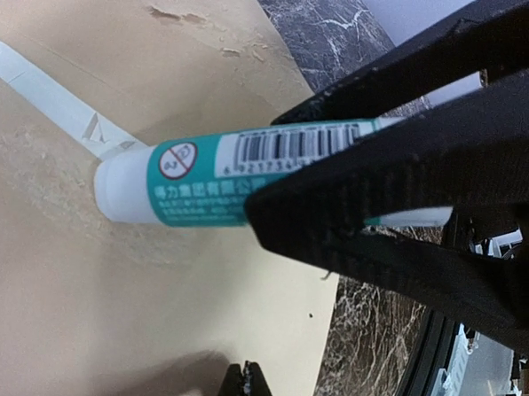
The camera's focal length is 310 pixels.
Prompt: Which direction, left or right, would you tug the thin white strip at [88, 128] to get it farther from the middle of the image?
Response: left

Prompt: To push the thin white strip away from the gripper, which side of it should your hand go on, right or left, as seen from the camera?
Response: right

